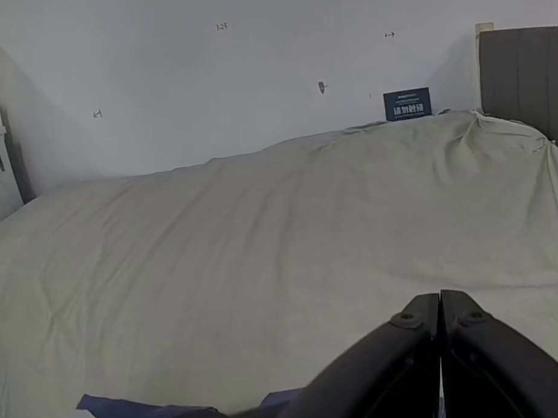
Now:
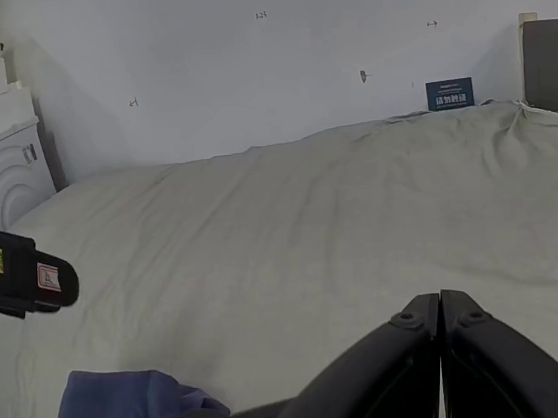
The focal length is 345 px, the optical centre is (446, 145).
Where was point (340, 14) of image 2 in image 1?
[298, 25]
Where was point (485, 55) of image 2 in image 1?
[443, 65]
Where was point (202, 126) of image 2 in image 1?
[164, 138]
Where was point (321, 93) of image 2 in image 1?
[280, 105]
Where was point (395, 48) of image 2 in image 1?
[353, 59]
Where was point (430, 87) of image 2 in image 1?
[388, 97]
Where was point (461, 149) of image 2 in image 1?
[414, 158]
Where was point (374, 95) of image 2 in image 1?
[332, 105]
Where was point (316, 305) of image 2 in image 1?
[266, 312]
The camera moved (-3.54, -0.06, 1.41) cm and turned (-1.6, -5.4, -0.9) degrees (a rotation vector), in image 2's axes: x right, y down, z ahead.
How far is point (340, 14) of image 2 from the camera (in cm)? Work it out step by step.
In image 1: (298, 25)
Lens distortion: too large to triangulate
Depth by eye ≈ 112.5 cm
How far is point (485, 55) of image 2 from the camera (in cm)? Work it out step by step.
In image 1: (443, 65)
Lens distortion: small
With the camera's turn undone = (443, 65) rotated by (1.6, 5.4, 0.9) degrees = (477, 55)
Disparity in x = 477 − 485 = -8 px, too small to triangulate
Depth by eye ≈ 128.4 cm
